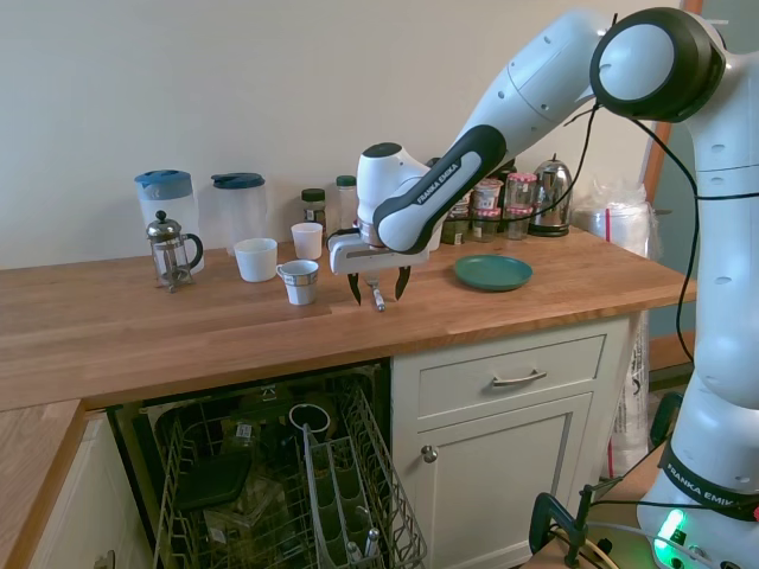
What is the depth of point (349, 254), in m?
0.91
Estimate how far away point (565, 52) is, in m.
0.55
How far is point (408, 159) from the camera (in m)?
0.79
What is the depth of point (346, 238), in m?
0.90
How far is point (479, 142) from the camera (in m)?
0.62
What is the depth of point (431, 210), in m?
0.69
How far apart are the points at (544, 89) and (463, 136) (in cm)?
11.5
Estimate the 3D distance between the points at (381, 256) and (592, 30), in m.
0.52
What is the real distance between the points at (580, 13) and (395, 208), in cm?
33.3
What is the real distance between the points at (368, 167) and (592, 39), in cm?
37.3
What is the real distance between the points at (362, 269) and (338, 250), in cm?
7.0
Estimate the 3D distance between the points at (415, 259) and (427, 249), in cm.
3.2
